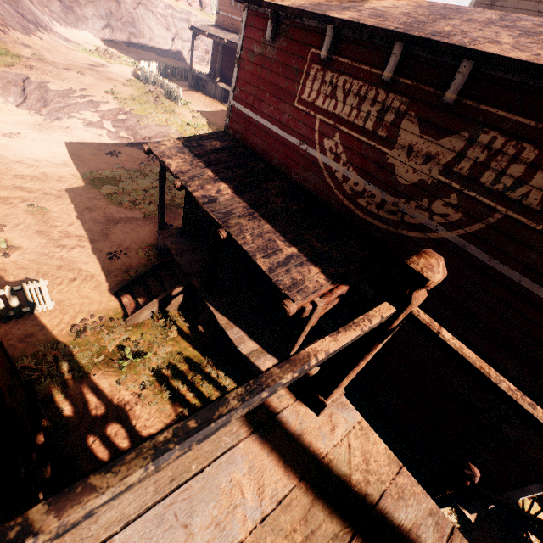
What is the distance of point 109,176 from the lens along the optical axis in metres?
12.4

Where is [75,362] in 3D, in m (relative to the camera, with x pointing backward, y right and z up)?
(-5.99, -4.32, -2.01)

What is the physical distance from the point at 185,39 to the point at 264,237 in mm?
41264

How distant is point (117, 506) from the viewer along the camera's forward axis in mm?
1141

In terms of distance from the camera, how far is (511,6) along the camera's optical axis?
353 inches

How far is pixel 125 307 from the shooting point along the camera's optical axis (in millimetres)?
7348

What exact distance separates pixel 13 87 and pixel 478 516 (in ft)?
85.7

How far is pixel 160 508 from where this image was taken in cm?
117

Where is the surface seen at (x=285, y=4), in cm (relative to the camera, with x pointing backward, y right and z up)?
(-537, 28, 527)

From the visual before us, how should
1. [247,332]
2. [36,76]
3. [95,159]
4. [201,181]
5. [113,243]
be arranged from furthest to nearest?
[36,76], [95,159], [113,243], [247,332], [201,181]

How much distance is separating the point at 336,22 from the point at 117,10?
38.1 meters

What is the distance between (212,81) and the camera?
2039cm

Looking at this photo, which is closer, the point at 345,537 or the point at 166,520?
the point at 166,520

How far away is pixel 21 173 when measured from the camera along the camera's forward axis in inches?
421

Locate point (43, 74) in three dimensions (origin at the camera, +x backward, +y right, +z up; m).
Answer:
(-15.83, -13.28, 11.50)

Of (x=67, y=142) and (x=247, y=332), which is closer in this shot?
(x=247, y=332)

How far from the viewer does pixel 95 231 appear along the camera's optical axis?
30.9 feet

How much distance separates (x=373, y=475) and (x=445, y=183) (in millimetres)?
4228

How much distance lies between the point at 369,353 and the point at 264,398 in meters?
0.77

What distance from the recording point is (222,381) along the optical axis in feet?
21.6

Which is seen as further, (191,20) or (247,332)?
(191,20)

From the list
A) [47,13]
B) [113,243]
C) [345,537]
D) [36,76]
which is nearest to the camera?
[345,537]

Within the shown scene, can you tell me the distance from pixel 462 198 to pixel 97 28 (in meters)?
39.7
